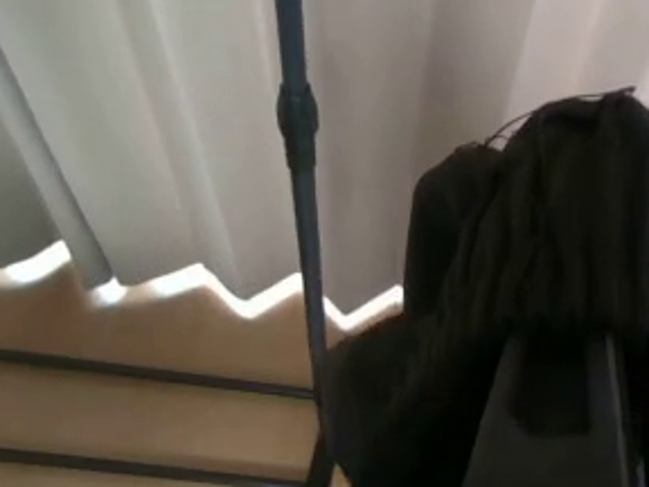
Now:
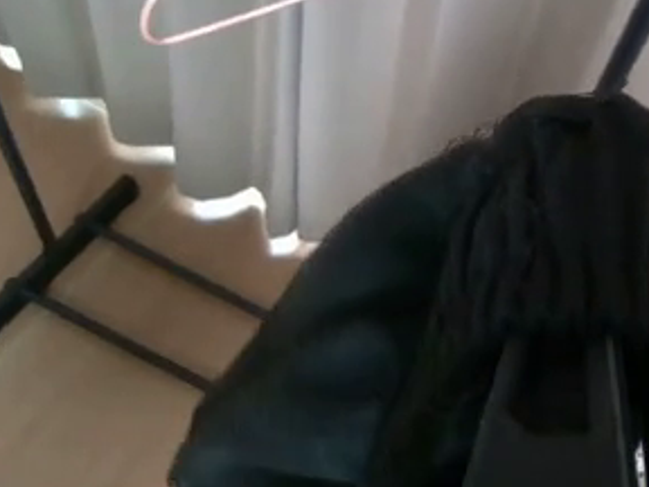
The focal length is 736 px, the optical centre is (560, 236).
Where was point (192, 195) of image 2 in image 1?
out of view
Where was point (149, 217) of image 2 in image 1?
out of view
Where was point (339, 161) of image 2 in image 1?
[122, 178]
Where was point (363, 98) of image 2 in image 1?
[113, 99]
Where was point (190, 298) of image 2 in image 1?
[21, 378]
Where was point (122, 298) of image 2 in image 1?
out of view
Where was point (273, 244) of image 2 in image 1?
[99, 293]
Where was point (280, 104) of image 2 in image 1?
[24, 135]
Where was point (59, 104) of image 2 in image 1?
out of view
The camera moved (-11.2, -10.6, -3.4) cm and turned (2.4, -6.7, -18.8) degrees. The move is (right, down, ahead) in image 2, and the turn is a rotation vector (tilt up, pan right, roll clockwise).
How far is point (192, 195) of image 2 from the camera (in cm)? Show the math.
In image 1: out of view, so can't triangulate
Estimated depth ≈ 144.7 cm
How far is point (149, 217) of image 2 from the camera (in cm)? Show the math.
In image 1: out of view, so can't triangulate
Estimated depth ≈ 141.4 cm
